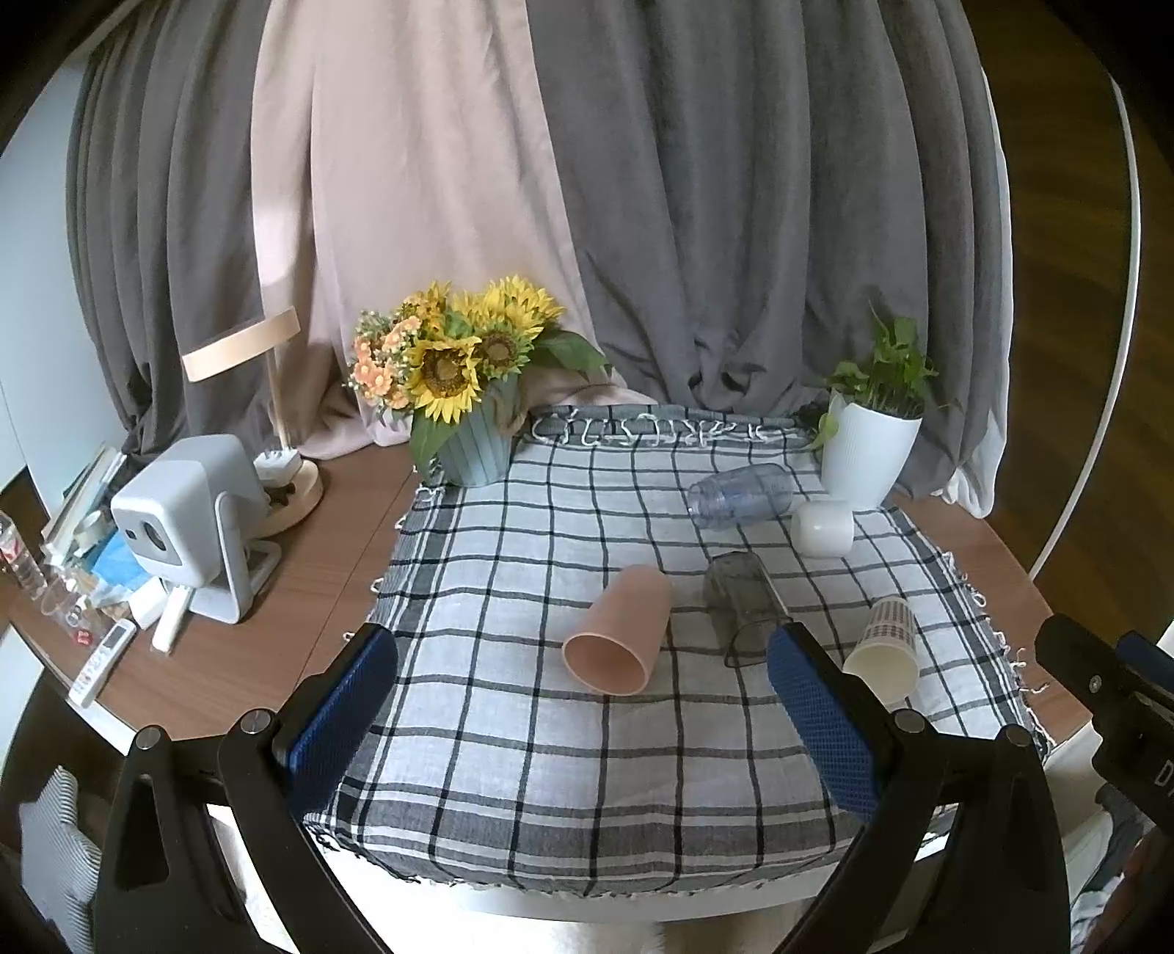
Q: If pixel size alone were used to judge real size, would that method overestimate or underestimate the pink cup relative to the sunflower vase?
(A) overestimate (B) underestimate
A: (A) overestimate
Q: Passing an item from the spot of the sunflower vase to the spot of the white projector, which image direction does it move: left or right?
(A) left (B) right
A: (A) left
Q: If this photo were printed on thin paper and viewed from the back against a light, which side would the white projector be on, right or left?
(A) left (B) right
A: (B) right
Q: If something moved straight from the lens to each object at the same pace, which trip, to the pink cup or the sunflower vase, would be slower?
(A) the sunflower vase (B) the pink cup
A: (A) the sunflower vase
